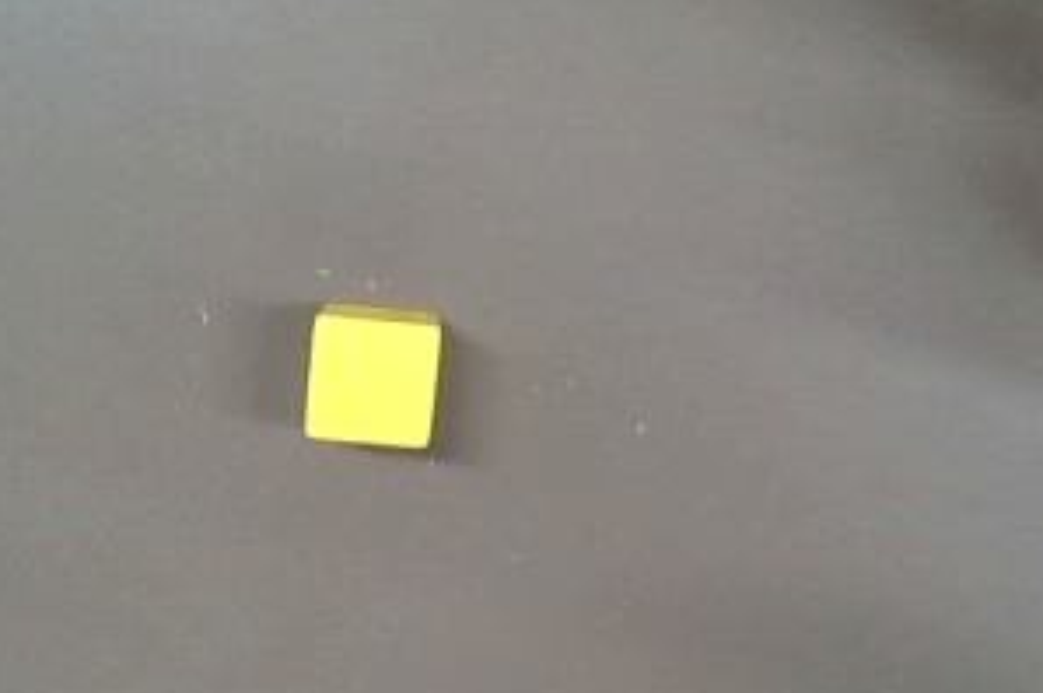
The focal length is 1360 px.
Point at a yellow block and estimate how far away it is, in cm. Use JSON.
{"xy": [379, 355], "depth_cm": 53.8}
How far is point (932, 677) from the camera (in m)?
0.610
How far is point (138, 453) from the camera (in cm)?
58.7
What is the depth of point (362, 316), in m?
0.549
